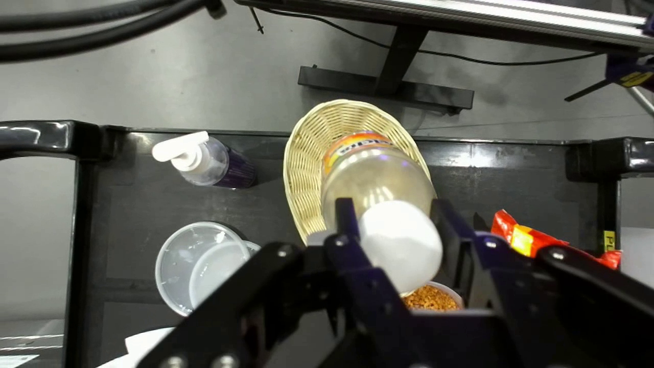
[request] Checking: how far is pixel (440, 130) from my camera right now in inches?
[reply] Roughly 53.7 in.
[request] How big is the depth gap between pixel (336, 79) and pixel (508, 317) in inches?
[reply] Roughly 48.1 in.
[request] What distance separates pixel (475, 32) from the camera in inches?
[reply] Roughly 20.6 in.
